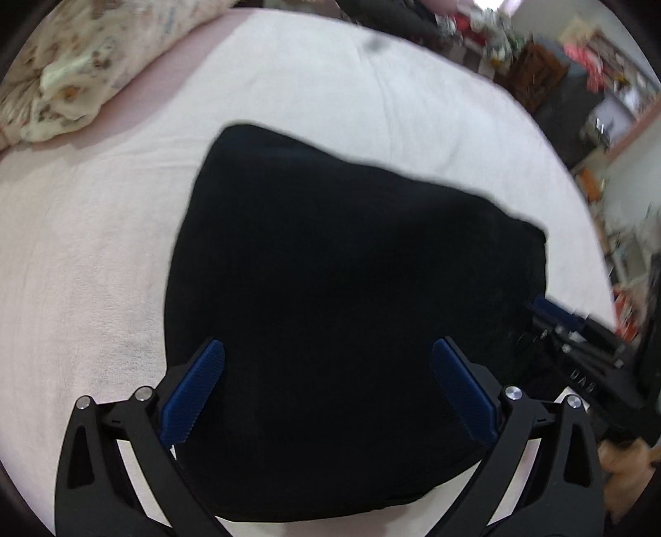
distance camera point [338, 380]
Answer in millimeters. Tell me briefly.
About 117 millimetres from the camera.
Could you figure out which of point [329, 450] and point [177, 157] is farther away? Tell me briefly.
Point [177, 157].
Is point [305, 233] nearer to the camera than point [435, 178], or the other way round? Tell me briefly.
The nearer one is point [305, 233].
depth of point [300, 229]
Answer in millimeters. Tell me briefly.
127 millimetres, roughly.
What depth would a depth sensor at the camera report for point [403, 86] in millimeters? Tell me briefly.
About 346 millimetres from the camera.
